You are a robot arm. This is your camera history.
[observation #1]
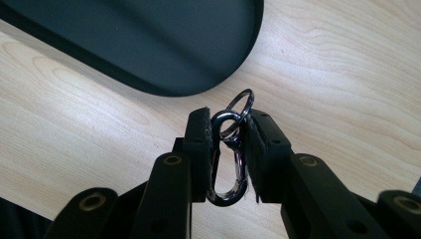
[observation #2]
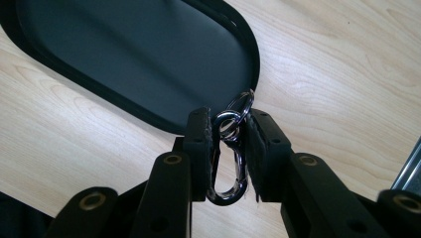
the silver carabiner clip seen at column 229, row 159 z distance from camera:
10.5 inches.
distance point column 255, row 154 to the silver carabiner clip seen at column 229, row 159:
7.3 inches.
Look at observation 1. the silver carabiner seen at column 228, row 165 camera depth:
8.6 inches.
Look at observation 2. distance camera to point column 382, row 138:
10.8 inches.
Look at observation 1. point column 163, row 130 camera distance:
8.4 inches.
